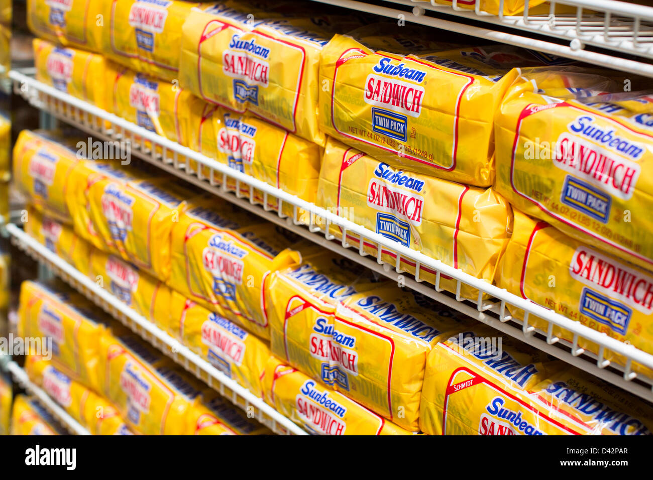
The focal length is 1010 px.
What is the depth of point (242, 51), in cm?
140.1
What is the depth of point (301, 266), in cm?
148.3
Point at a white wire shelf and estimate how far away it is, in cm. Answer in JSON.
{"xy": [154, 336], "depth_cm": 169.5}
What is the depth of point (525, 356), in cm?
127.1
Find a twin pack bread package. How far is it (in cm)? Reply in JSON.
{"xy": [420, 104], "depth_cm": 121.6}
